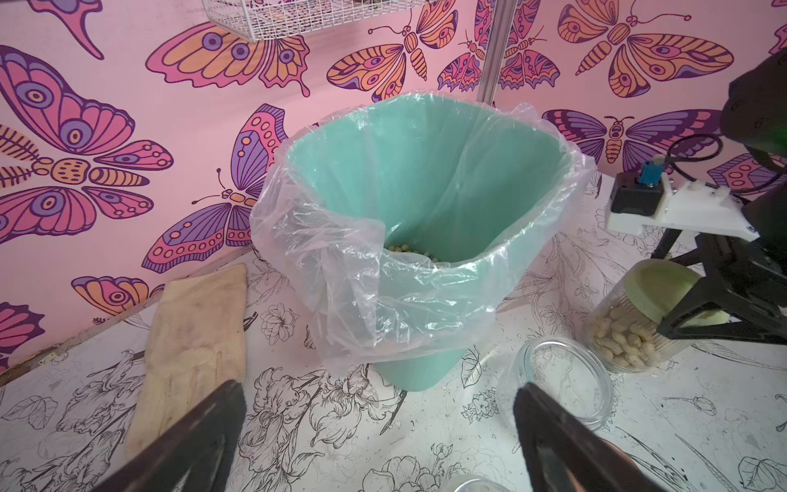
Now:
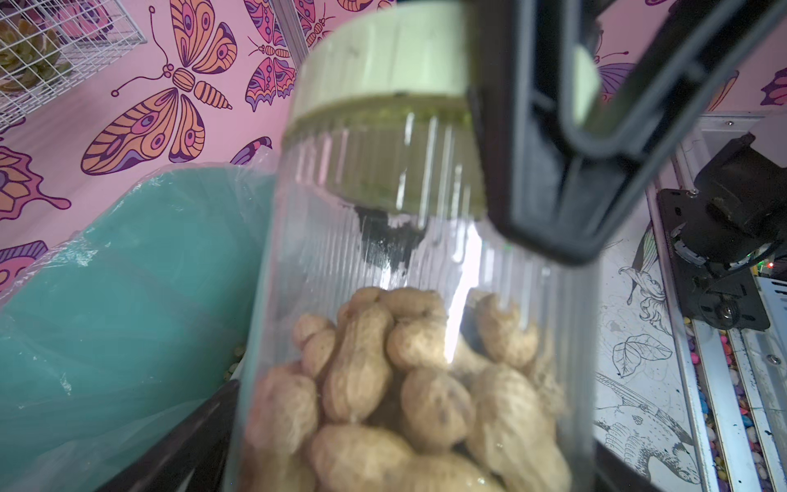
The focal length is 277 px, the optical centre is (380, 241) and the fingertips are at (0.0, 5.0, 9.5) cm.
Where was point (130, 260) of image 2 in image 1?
[374, 142]
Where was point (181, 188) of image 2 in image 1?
[426, 110]
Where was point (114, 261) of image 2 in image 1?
[368, 137]
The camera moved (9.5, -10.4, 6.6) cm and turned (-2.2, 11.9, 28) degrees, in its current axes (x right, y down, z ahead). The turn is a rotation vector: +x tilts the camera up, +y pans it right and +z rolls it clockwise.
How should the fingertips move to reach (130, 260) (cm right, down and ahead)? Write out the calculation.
Same point in image 1: (374, 142)
Lens distortion: small
Without the rotation = (374, 142) rotated by (2.2, -11.9, -28) degrees = (265, 155)
Shift in x = 265 - 130 = 135 px
Pixels from centre = 265 - 380 = -115 px
Depth = (focal length × move right - pixels from centre × move ahead) / shift = (277 × 9.5 - (-115) × 6.6) / 135 = (2631.5 - (-759)) / 135 = 3390.5 / 135 = 25.1 cm
Right of the camera = (x - centre x) × depth / focal length = (130 - 380) × 25.1 / 277 = -22.7 cm
Down from the camera = (y - centre y) × depth / focal length = (260 - 241) × 25.1 / 277 = 1.7 cm
From the fingertips = (right, down, depth) - fingertips = (-22.7, 1.7, 25.1) - (0.0, 5.0, 9.5) = (-22.7, -3.3, 15.6) cm
Between the fingers? no
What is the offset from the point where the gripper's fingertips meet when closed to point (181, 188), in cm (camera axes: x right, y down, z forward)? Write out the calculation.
Same point in image 1: (426, 110)
Lens distortion: small
Without the rotation = (426, 110) rotated by (2.2, -11.9, -28) degrees = (299, 103)
Shift in x = 299 - 181 = 118 px
Pixels from centre = 299 - 380 = -81 px
Depth = (focal length × move right - pixels from centre × move ahead) / shift = (277 × 9.5 - (-81) × 6.6) / 118 = (2631.5 - (-534.6)) / 118 = 3166.1 / 118 = 26.8 cm
Right of the camera ≈ -19.3 cm
Down from the camera ≈ -4.8 cm
From the fingertips = (right, down, depth) - fingertips = (-19.3, -4.8, 26.8) - (0.0, 5.0, 9.5) = (-19.3, -9.8, 17.3) cm
Between the fingers? no
